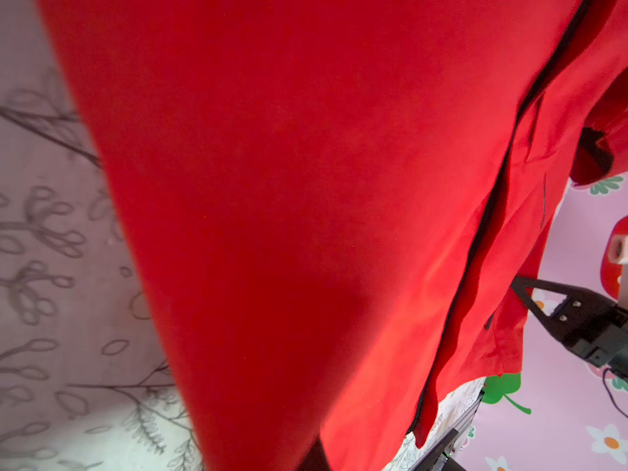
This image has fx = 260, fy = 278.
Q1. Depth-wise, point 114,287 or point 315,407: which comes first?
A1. The nearer one is point 114,287.

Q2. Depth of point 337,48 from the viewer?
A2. Maybe 71 mm.

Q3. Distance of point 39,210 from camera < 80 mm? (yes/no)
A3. yes

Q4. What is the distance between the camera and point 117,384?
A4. Approximately 72 mm.

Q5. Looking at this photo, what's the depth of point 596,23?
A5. Maybe 157 mm.

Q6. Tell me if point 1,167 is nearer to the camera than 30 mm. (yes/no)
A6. no

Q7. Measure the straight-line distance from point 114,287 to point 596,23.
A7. I'd say 253 mm.

